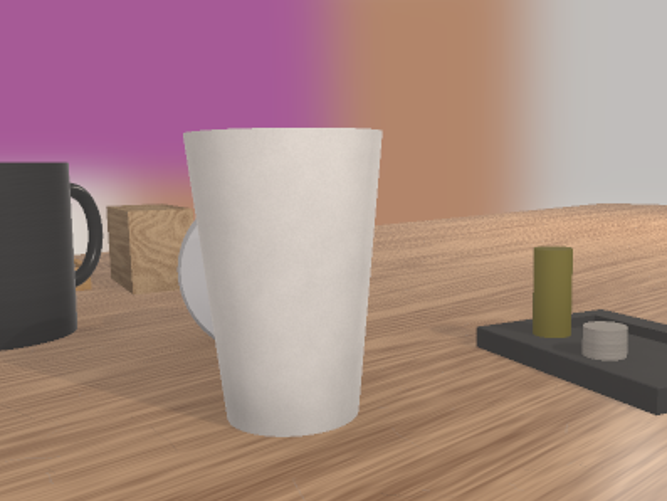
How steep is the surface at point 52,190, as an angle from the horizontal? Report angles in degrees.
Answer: 89°
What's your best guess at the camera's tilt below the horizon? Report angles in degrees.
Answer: 7°
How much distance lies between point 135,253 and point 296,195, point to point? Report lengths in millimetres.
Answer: 356 millimeters
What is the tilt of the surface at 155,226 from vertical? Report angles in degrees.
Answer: 0°
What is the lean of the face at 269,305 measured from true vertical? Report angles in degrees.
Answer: 6°
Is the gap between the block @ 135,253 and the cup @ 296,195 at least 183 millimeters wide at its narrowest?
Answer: Yes
